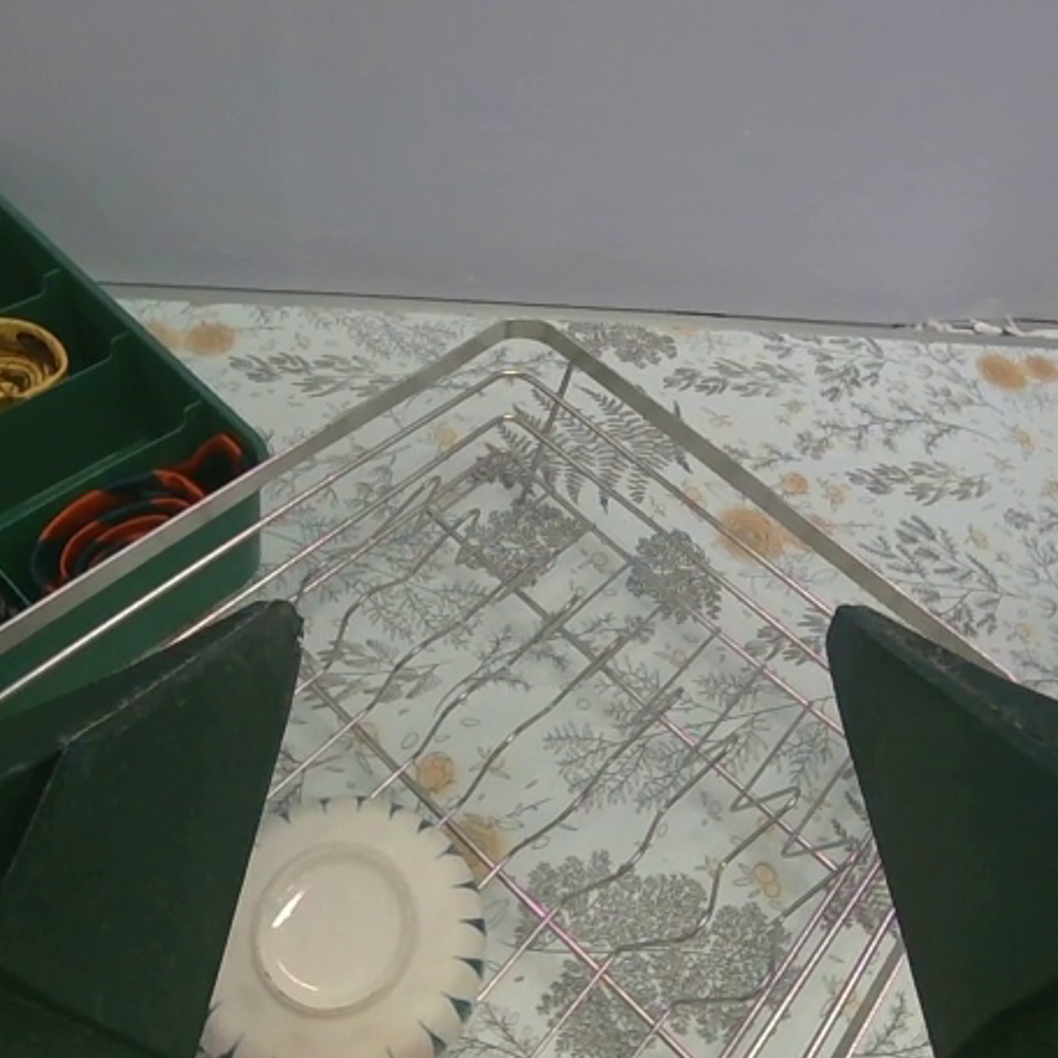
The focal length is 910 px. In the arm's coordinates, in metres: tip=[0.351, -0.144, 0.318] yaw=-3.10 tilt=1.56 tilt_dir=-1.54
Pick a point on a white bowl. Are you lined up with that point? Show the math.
White bowl: pixel (339, 938)
Where the gripper would land, going straight down: (430, 951)
Offset right in the image ≈ -0.031 m
Offset up in the image ≈ 0.002 m
Image right, in the arm's axes = (cos(yaw), sin(yaw)) = (cos(-3.10), sin(-3.10)) = (-0.999, -0.042)
Image up, in the arm's axes = (-sin(yaw), cos(yaw)) = (0.042, -0.999)
Move = offset right × image right + offset up × image up = -0.031 × (-0.999, -0.042) + 0.002 × (0.042, -0.999) = (0.031, -0.001) m
Target = tip + move = (0.351, -0.144) + (0.031, -0.001) = (0.382, -0.145) m
Length of the move = √(0.031² + (-0.001)²) = 0.031 m
Lined up (within 0.02 m)? 0.031 ≥ 0.02, so no
